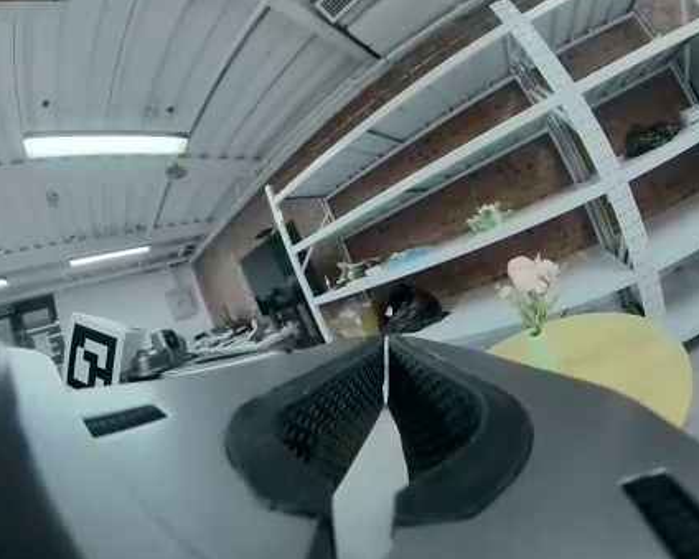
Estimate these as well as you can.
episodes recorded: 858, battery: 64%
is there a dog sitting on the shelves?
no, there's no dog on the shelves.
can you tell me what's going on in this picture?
it's a tilted wide-angle view past a gripper's dark fingers, showing a room with white metal shelves against a brick wall, a yellow round table with pink flowers, and ceiling lights.
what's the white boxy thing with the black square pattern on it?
a box with a printed marker
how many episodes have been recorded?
858 episodes
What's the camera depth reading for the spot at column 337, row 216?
About 2.36m.
